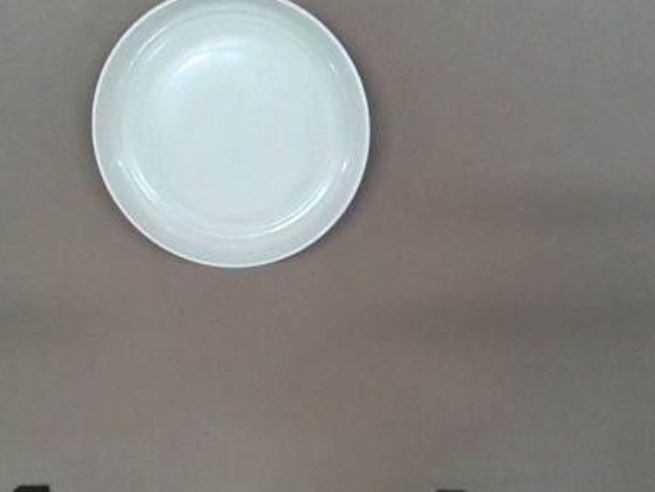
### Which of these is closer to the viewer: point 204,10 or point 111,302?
Point 204,10.

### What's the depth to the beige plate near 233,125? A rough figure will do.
Roughly 482 mm.

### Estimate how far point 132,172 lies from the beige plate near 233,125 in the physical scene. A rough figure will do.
Roughly 84 mm.

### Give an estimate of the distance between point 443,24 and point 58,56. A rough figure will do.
Roughly 278 mm.

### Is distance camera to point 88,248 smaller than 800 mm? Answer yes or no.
Yes.

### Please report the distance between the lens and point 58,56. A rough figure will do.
Roughly 466 mm.

